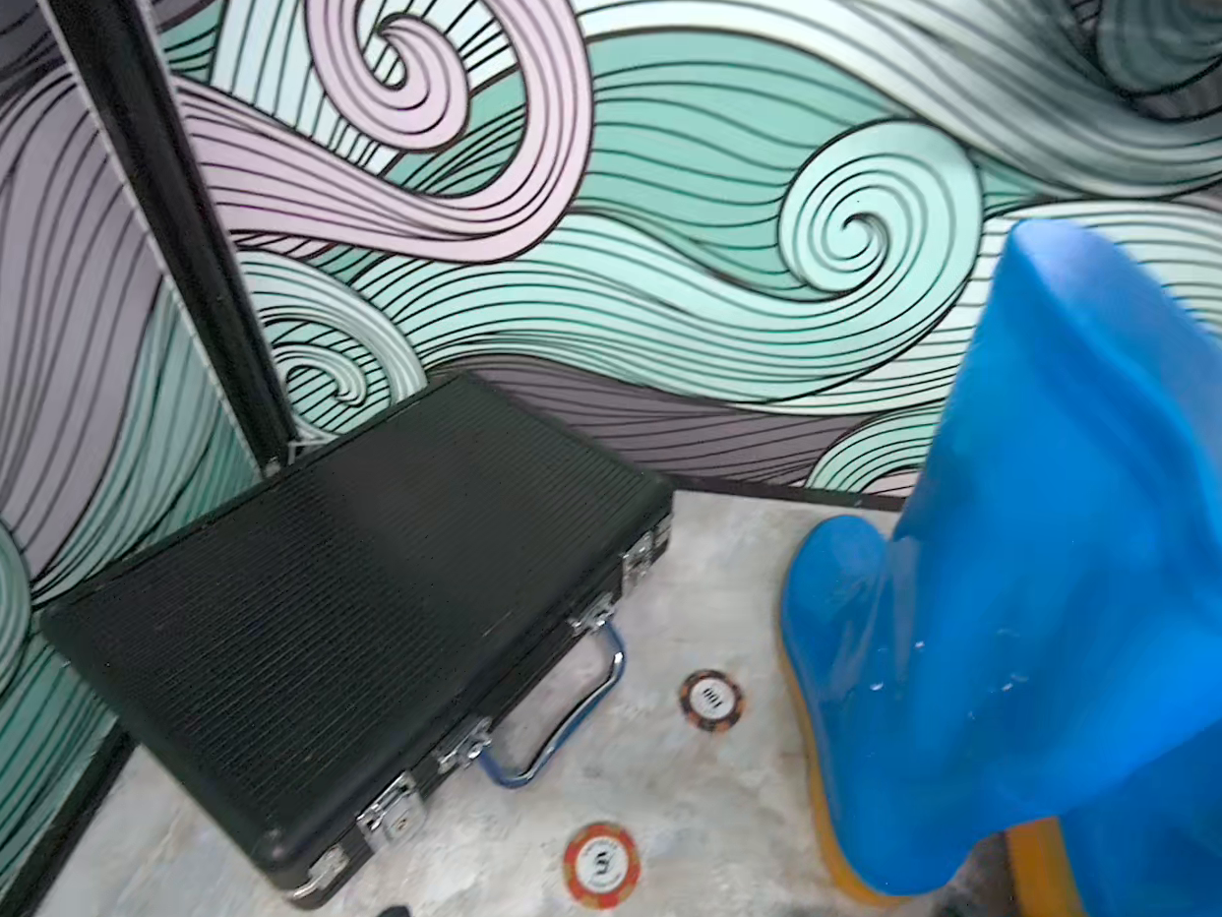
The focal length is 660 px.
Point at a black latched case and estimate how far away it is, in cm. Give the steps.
Location: (311, 646)
Edges: (173, 772), (546, 418)
Span in pixels = sqrt((546 - 173)**2 + (772 - 418)**2) = 514 px
Physical span ~ 28.2 cm
Distance from the camera = focal length * physical span / span in pixels = 660 * 28.2 / 514 = 36.2 cm
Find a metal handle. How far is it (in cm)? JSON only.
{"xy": [586, 703], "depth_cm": 39.5}
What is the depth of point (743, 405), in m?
0.54
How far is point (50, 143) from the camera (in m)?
0.33
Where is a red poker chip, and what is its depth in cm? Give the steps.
Location: (600, 856)
Edges: (564, 866), (640, 866)
Span in pixels = 640 - 564 = 76 px
Physical span ~ 3.9 cm
Distance from the camera = focal length * physical span / span in pixels = 660 * 3.9 / 76 = 33.9 cm
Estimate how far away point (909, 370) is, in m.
0.51
